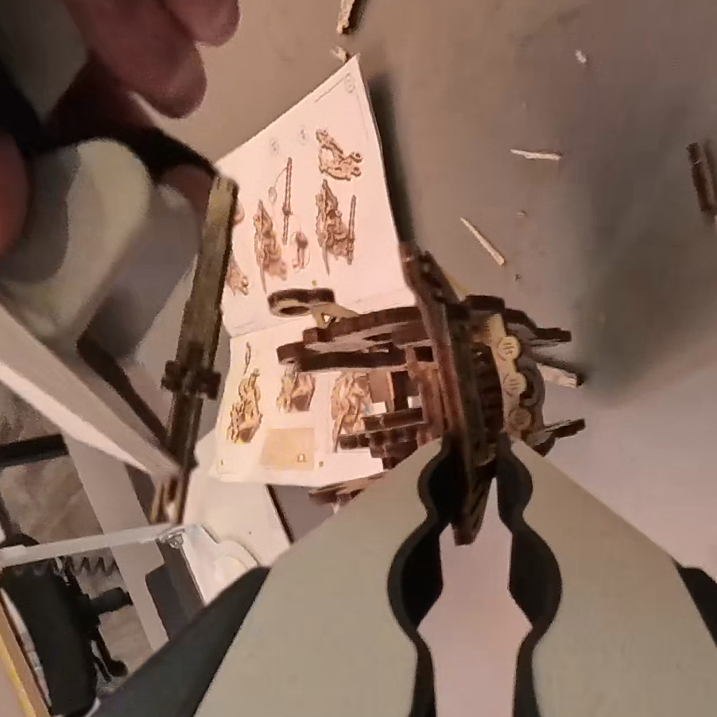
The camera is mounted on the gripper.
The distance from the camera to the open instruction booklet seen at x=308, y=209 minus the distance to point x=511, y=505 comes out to 21 cm.
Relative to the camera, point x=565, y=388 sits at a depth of 23 cm.
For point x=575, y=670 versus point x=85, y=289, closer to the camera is point x=575, y=670.
